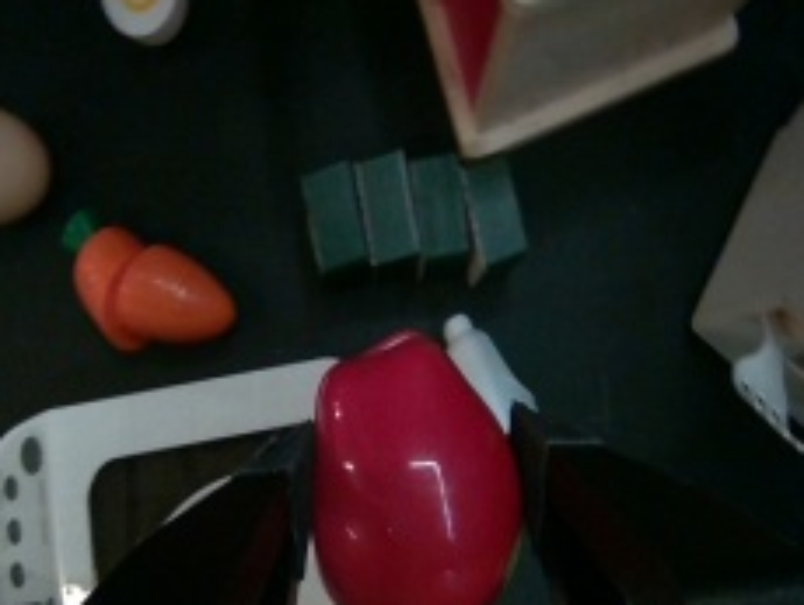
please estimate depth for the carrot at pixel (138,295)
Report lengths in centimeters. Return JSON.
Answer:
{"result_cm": 24.8}
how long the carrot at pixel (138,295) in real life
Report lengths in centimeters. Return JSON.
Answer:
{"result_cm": 7.0}
